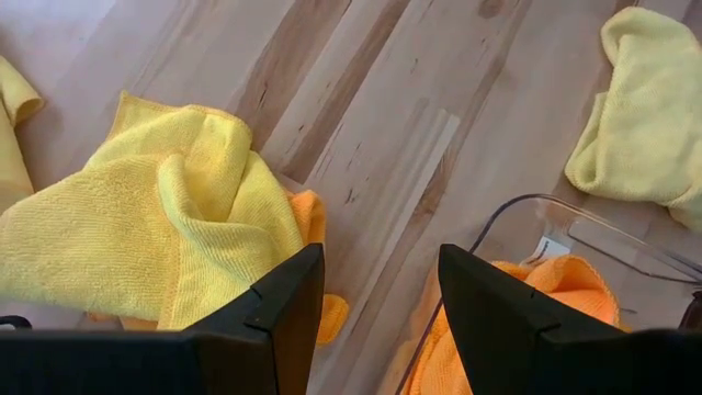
Prompt: If the left and right halves of the photo were swapped, would the yellow towel located at x=634, y=164 end up in the left half? Format: JSON
Response: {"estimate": "yes"}

Prompt: Suppose you stand behind the camera facing the same way. Which shoulder, right or left, is the yellow towel located at x=634, y=164 farther from? Format: JSON
Response: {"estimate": "left"}

